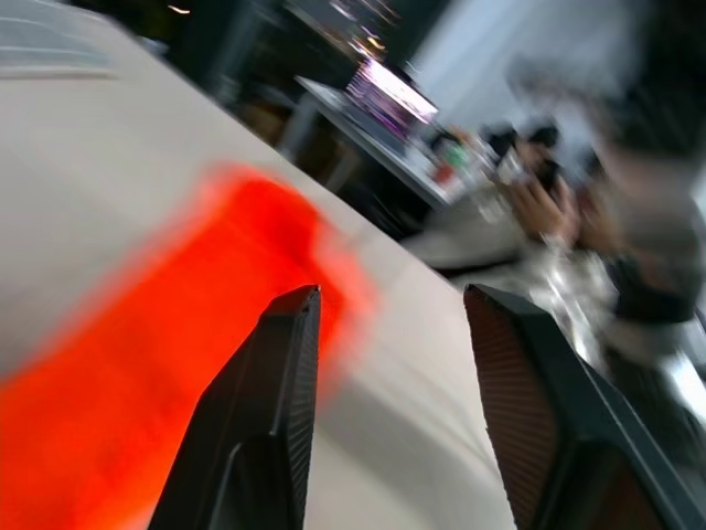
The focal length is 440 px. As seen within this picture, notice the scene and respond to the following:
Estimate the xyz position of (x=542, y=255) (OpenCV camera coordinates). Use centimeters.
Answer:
(37.0, -2.1, 84.5)

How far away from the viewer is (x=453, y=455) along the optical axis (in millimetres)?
362

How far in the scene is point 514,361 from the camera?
0.07 metres

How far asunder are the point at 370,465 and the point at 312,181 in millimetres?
482

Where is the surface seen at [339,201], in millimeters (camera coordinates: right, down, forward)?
(-21, -103, 699)

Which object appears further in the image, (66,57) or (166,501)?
(66,57)

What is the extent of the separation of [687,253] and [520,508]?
268 mm

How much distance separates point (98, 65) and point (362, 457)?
1.689 feet

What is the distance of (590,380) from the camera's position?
0.07 m

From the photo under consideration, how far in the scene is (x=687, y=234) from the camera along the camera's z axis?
10.21 inches

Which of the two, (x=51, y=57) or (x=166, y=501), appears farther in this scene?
(x=51, y=57)

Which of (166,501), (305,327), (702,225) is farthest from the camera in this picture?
(702,225)

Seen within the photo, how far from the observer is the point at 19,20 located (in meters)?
0.44

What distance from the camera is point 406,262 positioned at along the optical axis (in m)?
0.70

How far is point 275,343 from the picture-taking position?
0.235ft

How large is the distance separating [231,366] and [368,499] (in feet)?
0.82

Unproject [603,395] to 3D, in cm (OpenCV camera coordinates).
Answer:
(3.8, 1.9, 6.4)

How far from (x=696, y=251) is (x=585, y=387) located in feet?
0.87

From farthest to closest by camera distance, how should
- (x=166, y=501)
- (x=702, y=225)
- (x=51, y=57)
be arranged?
1. (x=51, y=57)
2. (x=702, y=225)
3. (x=166, y=501)

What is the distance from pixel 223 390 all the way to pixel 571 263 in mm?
927

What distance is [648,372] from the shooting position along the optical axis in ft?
1.02

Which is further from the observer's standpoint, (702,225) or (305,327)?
(702,225)

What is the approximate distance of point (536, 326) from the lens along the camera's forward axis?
0.244ft
